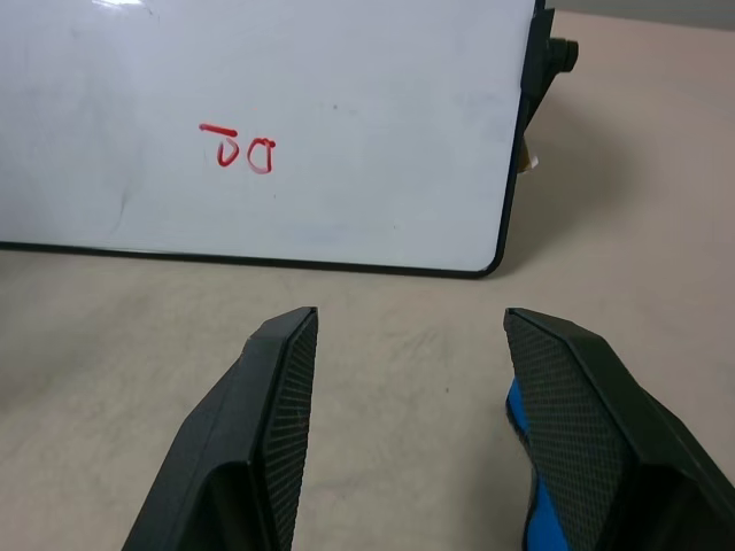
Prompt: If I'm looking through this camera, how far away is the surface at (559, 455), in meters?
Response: It's roughly 0.076 meters from the lens.

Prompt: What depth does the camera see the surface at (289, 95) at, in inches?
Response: It's about 7.7 inches away.

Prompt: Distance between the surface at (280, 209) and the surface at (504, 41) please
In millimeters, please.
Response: Looks like 121 millimeters.

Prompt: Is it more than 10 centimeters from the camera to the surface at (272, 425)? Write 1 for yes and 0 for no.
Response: 0

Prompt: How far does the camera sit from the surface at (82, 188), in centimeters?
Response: Close to 21.4 centimeters.

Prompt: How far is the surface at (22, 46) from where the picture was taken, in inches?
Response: Roughly 7.5 inches from the viewpoint.

